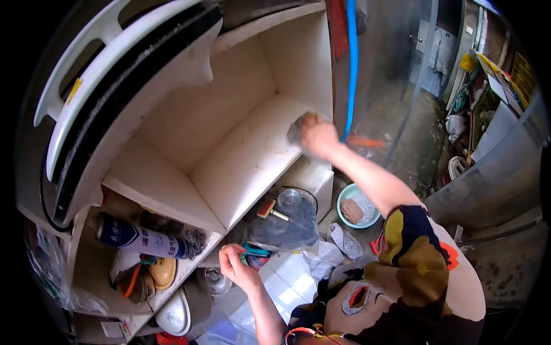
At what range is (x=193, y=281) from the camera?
630mm

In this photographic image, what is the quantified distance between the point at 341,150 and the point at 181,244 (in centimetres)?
49.2

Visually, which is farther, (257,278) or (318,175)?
(318,175)

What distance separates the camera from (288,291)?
2507 millimetres

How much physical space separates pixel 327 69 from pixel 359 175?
0.895ft

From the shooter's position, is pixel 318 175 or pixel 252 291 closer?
pixel 252 291

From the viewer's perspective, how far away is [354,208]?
1286 millimetres

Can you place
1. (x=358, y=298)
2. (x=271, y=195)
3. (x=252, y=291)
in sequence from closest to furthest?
(x=358, y=298)
(x=252, y=291)
(x=271, y=195)

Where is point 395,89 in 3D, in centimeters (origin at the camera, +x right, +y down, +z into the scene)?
(128.5, -105.1, 155.9)

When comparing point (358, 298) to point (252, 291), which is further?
point (252, 291)

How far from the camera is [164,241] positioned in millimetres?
353

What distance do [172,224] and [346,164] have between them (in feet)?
1.690

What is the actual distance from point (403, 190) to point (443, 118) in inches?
86.00

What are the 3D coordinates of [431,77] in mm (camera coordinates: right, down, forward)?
(2388, -1671, 1742)

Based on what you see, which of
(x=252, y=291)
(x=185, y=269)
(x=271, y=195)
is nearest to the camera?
(x=252, y=291)

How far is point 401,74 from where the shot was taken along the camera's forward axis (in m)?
1.449

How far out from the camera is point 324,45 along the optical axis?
12.11 inches

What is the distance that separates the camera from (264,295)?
1.129 ft

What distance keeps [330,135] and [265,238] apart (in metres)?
0.478

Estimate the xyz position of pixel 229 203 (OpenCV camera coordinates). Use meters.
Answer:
(-0.157, 0.064, 0.477)

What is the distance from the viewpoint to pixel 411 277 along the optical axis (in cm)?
15.7

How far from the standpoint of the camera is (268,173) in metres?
0.490

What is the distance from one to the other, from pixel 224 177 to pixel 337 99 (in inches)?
20.84
